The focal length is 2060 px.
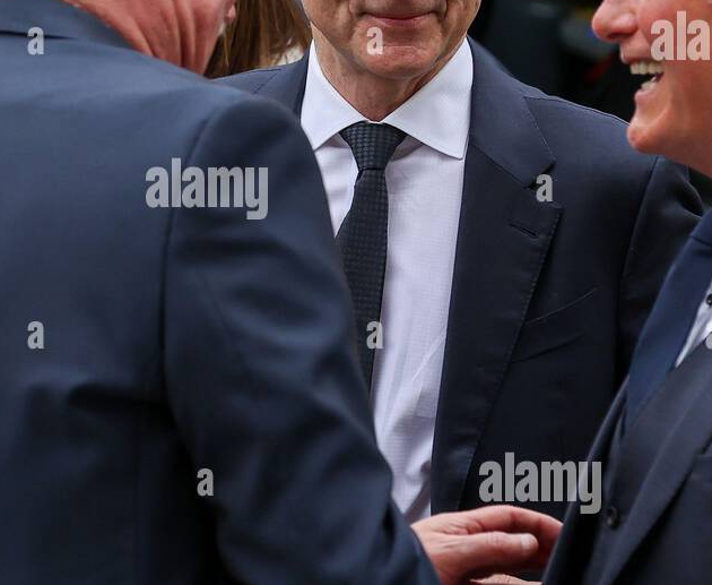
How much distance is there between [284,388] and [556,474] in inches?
36.0

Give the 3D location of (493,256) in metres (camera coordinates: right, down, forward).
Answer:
(0.20, -0.05, 3.08)

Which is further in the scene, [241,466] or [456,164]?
[456,164]

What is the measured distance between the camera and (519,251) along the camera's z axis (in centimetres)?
309

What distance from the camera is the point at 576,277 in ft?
10.2

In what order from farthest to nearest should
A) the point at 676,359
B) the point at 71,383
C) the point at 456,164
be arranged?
1. the point at 456,164
2. the point at 676,359
3. the point at 71,383

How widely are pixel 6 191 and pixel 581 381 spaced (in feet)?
3.61

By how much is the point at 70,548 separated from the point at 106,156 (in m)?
0.43

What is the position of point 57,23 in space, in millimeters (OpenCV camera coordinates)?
(-352, -317, 2403)

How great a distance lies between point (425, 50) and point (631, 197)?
0.38m

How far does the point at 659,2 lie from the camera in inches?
106

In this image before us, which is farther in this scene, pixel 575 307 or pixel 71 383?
pixel 575 307

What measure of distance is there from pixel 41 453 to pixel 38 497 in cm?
5

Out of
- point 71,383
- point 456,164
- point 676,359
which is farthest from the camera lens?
point 456,164

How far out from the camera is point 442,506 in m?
3.00

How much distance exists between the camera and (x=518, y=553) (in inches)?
107

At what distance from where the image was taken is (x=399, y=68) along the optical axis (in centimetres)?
313

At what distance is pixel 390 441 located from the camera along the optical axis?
3.07 m

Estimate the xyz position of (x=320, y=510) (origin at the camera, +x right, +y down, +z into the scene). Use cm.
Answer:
(-4, 24, 226)

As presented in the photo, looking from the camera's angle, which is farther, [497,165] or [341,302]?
[497,165]

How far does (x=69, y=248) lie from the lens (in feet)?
7.40

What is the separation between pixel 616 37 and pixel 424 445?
676 millimetres

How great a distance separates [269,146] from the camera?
7.53 ft
